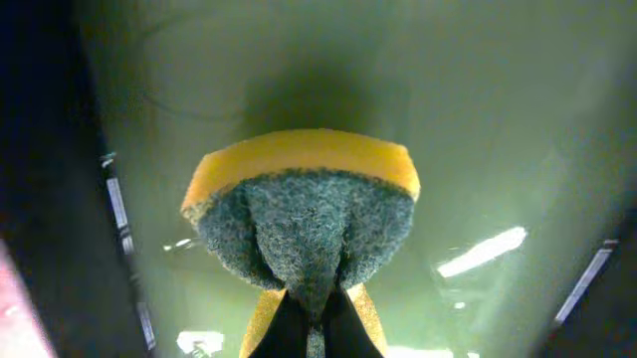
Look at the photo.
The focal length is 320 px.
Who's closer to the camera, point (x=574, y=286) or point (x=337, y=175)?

Point (x=337, y=175)

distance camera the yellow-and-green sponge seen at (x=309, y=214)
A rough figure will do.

7 centimetres

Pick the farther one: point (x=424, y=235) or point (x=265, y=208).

Point (x=424, y=235)

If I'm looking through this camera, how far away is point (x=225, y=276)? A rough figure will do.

13 centimetres

